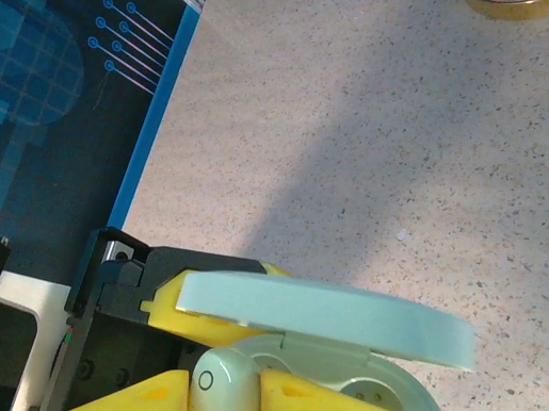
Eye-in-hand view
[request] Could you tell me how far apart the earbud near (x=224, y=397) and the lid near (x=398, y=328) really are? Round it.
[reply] 4 centimeters
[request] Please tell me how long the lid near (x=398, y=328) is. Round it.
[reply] 5 centimeters
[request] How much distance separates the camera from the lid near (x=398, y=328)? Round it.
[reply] 7 centimeters
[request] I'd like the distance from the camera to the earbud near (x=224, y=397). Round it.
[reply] 8 centimeters
